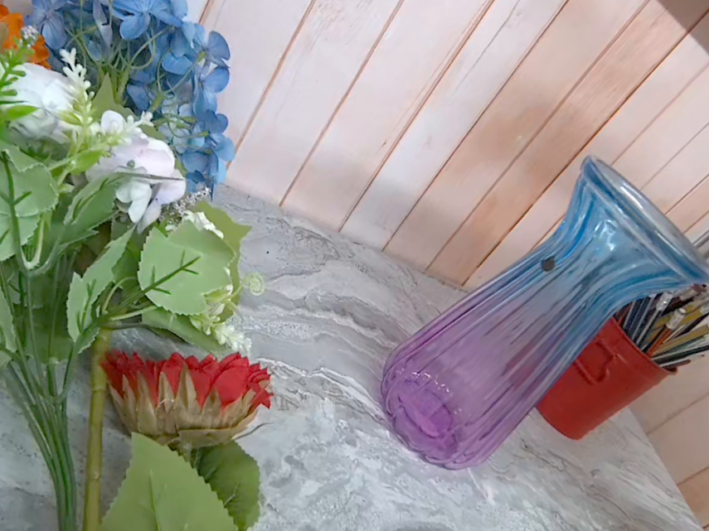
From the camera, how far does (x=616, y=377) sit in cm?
55.2

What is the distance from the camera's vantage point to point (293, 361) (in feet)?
1.348

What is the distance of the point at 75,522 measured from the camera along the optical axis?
22.2 cm

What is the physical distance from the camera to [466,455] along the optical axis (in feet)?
1.360

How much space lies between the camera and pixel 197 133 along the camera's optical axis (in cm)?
45.9

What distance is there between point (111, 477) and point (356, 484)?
16.3 centimetres

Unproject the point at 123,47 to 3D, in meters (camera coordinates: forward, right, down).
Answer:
(0.390, -0.163, -0.141)

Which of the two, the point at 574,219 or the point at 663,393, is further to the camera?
the point at 663,393

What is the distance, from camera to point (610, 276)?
13.67 inches

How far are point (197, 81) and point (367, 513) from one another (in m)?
0.323

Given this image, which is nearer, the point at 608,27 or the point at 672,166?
the point at 608,27

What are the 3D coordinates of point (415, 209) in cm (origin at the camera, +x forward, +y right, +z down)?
(65.0, 6.8, -5.7)

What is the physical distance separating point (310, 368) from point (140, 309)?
15.8 centimetres

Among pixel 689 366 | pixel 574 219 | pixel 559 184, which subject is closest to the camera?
pixel 574 219

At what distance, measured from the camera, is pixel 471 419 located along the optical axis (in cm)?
39.2

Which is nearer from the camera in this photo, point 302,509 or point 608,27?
point 302,509

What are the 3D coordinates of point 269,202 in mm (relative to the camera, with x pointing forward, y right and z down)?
(544, -85, -55)

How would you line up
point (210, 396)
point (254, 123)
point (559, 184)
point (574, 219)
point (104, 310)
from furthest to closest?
point (559, 184) → point (254, 123) → point (574, 219) → point (104, 310) → point (210, 396)

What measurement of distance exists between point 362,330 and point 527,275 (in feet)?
0.536

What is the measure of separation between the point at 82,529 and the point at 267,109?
390 millimetres

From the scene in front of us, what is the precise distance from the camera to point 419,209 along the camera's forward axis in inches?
25.64

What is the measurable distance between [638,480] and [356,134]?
47.0 centimetres

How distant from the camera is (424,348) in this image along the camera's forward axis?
417 millimetres
